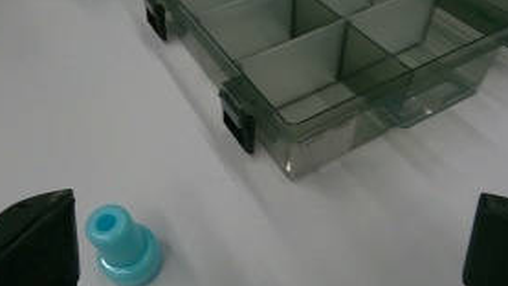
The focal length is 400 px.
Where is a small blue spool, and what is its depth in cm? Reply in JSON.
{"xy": [123, 241], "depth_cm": 15.2}
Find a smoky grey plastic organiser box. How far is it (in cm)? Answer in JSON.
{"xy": [345, 41], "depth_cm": 21.0}
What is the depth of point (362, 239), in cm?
17.7
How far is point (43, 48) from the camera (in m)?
0.288
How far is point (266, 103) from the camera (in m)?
0.172
